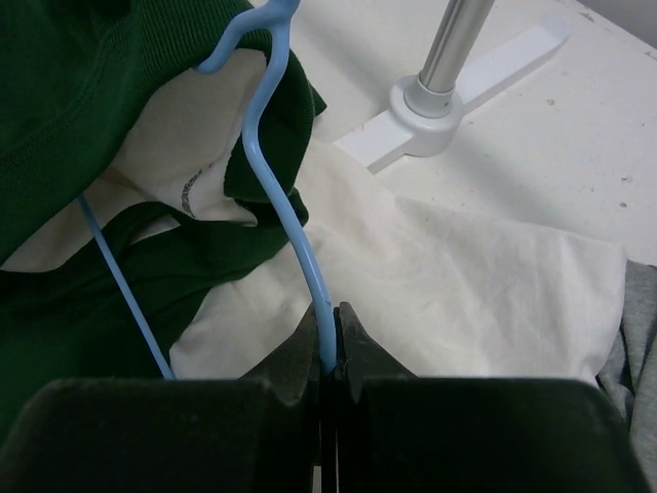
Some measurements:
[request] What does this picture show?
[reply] A dark gripper is at a light blue hanger, with green and cream fabric around it on a white surface.
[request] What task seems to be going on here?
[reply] Handling a clothes hanger with a garment
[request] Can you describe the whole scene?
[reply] A dark two-fingered gripper at the bottom of the view meets a light blue hanger that runs up through the middle. Dark green and cream fabric fills the left and centre, and some grey fabric lies at the right edge. Behind them, a metal pole rises from a white base on a white surface with a few small marks.
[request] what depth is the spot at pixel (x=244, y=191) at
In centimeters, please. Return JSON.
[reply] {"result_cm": 15.3}
